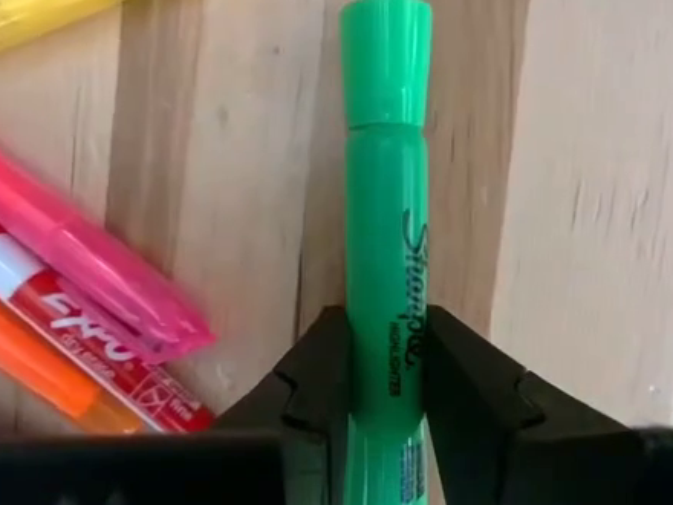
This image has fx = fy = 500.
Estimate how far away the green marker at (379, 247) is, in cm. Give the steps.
Real span ≈ 1.4 cm
Edge pixels: (346, 247), (427, 247)
Span in the image = 427 − 346 = 81 px
Depth = focal length × real span / span in the image = 500 × 1.4 / 81 = 8.6 cm
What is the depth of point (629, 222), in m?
0.097
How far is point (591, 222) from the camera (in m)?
0.097
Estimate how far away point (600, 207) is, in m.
0.097
